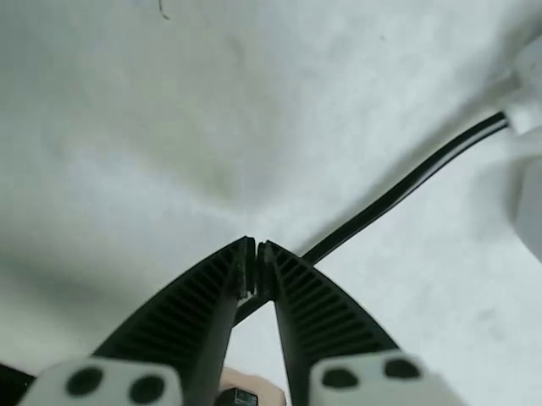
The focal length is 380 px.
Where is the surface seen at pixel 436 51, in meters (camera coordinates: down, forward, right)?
(-0.041, 0.108, 0.047)

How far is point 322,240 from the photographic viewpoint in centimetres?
14.2

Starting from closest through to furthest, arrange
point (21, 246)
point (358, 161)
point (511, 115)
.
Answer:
point (511, 115) → point (358, 161) → point (21, 246)

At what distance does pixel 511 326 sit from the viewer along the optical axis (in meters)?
0.157

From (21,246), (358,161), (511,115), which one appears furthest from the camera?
(21,246)

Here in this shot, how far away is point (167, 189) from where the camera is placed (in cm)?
13.6

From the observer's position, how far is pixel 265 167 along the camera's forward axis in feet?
0.423

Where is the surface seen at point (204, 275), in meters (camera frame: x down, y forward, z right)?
(0.022, 0.107, -0.017)

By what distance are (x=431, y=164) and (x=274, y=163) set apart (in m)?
0.049

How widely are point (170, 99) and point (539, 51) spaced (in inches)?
3.96

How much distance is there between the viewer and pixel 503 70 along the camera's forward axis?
10.9cm

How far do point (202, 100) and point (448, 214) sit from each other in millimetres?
91

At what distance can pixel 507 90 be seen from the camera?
0.365ft

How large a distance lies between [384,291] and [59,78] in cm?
13.7

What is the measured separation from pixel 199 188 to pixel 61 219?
5.6 centimetres

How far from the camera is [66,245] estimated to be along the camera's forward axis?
0.497 ft

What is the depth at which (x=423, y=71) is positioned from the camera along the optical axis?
0.111 m

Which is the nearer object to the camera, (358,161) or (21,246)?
(358,161)

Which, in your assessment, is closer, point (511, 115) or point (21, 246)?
point (511, 115)

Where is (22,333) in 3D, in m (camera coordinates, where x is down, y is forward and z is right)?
(0.064, 0.181, -0.114)

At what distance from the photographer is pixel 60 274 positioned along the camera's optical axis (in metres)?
0.159

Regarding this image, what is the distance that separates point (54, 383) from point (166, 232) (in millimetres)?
81

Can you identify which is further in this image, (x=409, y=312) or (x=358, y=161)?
(x=409, y=312)
